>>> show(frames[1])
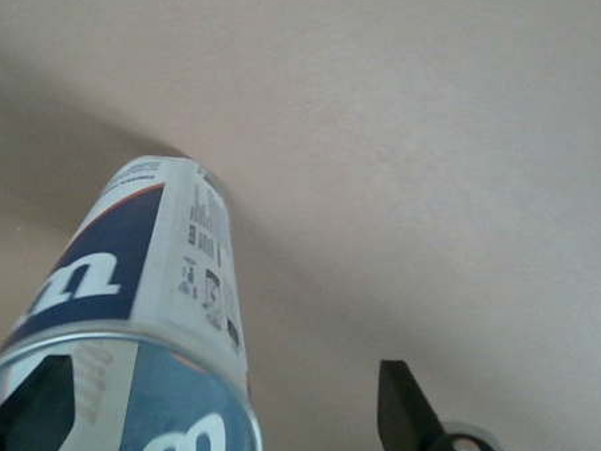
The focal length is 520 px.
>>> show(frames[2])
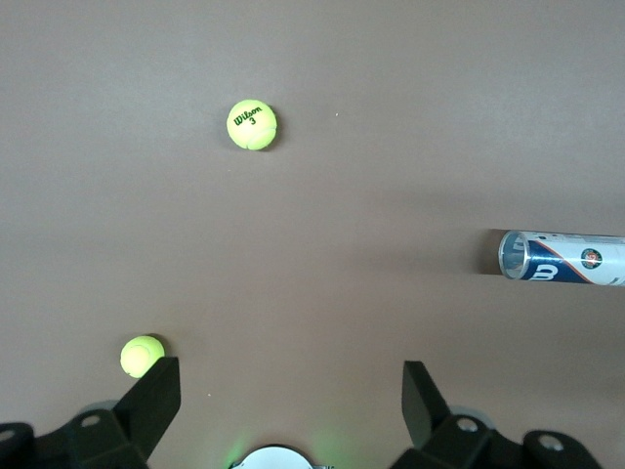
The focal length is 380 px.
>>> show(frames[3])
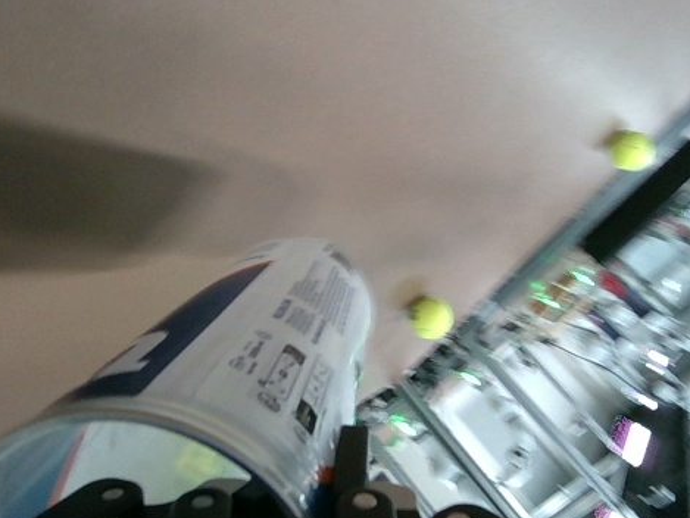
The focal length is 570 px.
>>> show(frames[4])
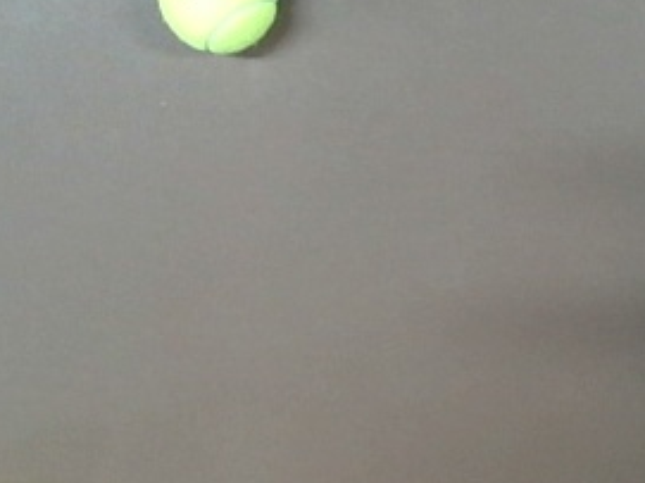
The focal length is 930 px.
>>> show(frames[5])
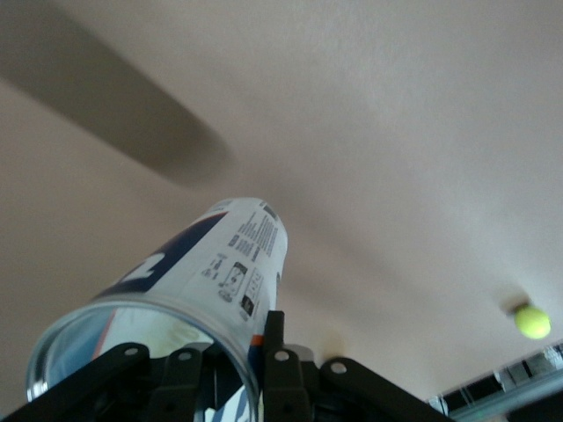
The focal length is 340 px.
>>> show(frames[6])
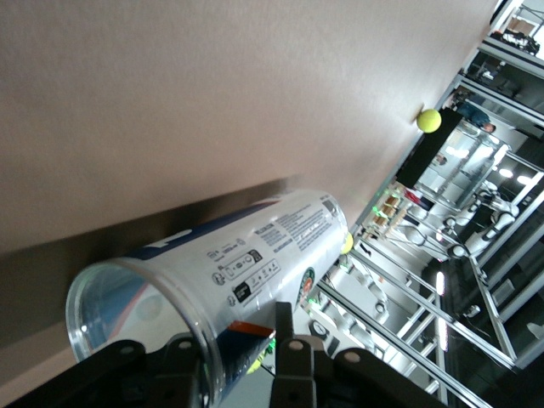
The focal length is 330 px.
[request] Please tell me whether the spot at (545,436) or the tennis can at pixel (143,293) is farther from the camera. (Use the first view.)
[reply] the spot at (545,436)
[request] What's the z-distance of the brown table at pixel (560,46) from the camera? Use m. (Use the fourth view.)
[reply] approx. 0.569 m
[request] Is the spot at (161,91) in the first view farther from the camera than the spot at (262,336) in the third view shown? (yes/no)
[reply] yes
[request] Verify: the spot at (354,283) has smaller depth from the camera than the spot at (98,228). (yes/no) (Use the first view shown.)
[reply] no
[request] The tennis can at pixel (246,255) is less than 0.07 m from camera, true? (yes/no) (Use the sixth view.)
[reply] no
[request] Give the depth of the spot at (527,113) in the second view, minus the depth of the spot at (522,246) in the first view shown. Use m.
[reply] 0.175 m
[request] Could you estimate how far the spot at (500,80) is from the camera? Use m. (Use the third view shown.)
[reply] approx. 0.458 m
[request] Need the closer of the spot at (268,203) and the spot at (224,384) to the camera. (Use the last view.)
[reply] the spot at (224,384)
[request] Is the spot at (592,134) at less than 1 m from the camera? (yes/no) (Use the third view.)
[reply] yes
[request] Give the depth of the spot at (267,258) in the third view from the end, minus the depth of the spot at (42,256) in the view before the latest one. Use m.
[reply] 0.210 m
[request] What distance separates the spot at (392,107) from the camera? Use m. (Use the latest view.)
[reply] approx. 0.537 m
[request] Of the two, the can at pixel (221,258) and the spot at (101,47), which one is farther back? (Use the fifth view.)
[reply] the spot at (101,47)
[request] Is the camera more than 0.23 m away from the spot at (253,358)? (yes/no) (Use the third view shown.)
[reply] no
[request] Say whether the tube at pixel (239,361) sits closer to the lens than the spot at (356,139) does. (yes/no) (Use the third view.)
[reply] yes
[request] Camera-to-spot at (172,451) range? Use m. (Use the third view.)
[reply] approx. 0.179 m
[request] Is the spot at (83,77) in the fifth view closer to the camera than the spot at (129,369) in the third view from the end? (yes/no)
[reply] yes
